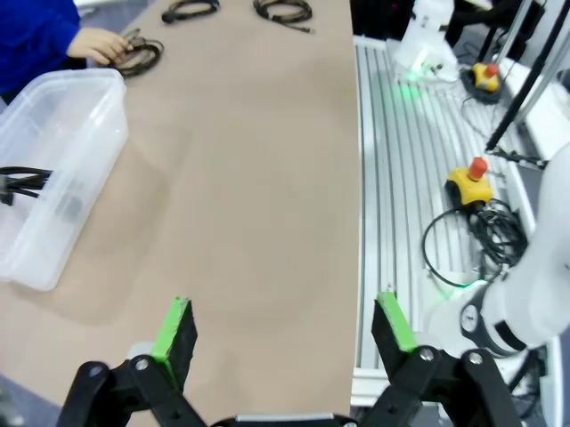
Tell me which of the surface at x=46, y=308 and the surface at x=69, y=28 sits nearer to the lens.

surface at x=46, y=308

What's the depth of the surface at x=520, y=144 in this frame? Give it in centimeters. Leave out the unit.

76.9

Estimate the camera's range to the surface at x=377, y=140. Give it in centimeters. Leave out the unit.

71.0

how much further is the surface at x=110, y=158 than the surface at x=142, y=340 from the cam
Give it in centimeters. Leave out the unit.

9.8

